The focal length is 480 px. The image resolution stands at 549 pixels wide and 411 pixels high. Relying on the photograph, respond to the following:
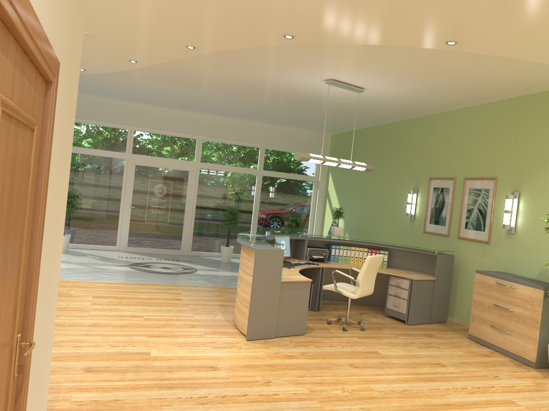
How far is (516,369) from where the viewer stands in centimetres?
551

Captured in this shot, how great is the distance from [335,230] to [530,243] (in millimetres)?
2915

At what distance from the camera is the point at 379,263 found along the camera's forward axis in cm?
660

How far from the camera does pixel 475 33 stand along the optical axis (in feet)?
14.1

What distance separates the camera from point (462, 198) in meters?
7.69

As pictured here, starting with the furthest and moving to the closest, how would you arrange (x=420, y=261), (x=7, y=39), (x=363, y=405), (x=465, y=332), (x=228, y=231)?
(x=228, y=231), (x=420, y=261), (x=465, y=332), (x=363, y=405), (x=7, y=39)

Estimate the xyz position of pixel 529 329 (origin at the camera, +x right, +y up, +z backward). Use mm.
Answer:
(3070, -1498, -5713)

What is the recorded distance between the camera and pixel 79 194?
11007mm

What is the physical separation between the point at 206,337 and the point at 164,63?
161 inches

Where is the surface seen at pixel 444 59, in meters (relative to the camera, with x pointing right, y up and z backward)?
(1.99, 1.71, -5.55)

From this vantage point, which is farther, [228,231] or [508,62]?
[228,231]

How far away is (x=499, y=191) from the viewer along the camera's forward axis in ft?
23.0

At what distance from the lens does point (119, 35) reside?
544 centimetres

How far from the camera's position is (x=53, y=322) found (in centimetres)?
271

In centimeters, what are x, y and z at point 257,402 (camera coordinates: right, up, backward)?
(-14, -162, -390)

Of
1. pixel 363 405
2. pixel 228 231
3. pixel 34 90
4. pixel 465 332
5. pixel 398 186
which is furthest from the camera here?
pixel 228 231

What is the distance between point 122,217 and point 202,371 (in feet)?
24.8

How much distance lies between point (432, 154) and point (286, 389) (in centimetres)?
574

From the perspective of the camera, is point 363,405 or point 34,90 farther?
point 363,405

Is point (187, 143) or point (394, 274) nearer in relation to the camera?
point (394, 274)

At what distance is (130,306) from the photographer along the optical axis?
6437 millimetres

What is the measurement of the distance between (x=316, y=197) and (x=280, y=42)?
26.2ft

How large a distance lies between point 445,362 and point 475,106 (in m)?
4.21
